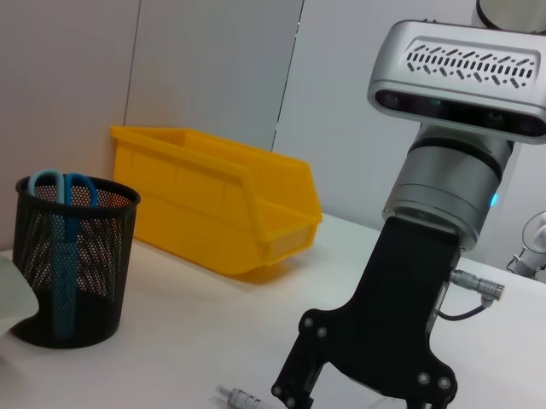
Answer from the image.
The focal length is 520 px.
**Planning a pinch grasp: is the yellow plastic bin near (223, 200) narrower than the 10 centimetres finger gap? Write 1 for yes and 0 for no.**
0

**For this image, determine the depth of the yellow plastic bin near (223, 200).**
It's roughly 51.7 centimetres from the lens.

